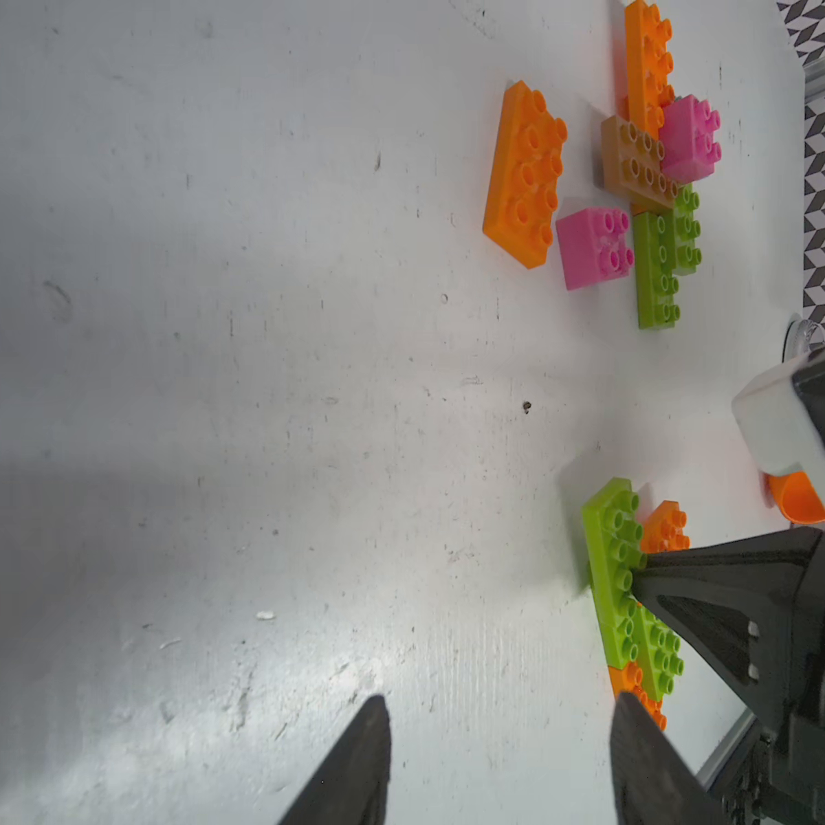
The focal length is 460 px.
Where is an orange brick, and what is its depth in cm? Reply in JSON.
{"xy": [532, 133], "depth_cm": 19.7}
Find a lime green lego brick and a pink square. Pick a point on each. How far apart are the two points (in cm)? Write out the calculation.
Lime green lego brick: pixel (614, 534), depth ~ 23.3 cm
Pink square: pixel (592, 233), depth ~ 22.1 cm
Gap across the image ~ 13.7 cm
Depth gap = 23.3 - 22.1 = 1.2 cm
Distance = sqrt(gap across the image**2 + depth gap**2) = sqrt(13.7**2 + 1.2**2) = 13.8 cm
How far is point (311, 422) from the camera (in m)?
0.144
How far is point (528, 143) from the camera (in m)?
0.193
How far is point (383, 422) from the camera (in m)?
0.162
